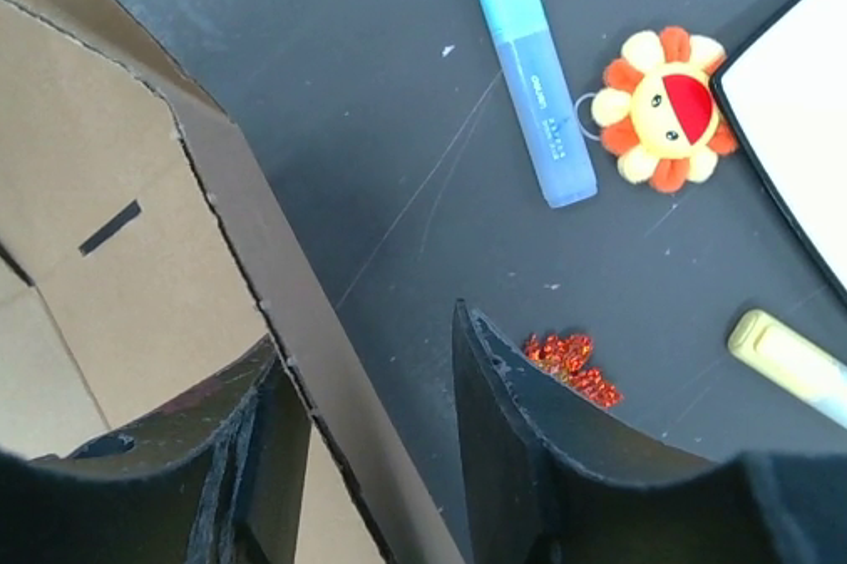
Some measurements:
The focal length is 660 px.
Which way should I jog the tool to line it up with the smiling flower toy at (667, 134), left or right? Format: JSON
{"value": "right"}

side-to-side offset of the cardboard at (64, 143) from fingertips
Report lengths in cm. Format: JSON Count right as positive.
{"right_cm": -9.3}

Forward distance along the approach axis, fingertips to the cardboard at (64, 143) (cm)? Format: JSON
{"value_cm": 6.0}

